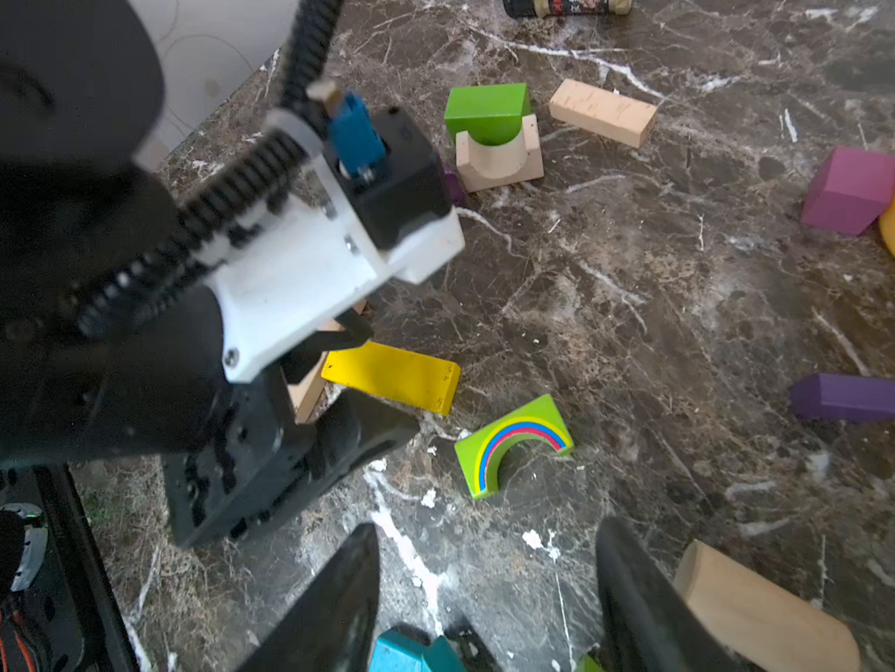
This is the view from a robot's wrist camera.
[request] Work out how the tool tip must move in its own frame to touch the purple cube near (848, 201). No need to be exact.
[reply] 193 mm to the right, then 43 mm up, then 155 mm forward
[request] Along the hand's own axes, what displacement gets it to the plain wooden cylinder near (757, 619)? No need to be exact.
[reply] 109 mm to the right, then 86 mm down, then 30 mm forward
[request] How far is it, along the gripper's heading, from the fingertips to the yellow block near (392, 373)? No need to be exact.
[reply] about 147 mm
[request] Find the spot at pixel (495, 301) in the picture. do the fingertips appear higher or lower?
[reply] lower
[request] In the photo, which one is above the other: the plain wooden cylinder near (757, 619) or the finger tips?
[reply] the finger tips
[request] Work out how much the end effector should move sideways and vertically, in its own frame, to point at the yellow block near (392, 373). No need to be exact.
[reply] 61 mm to the left, then 56 mm down
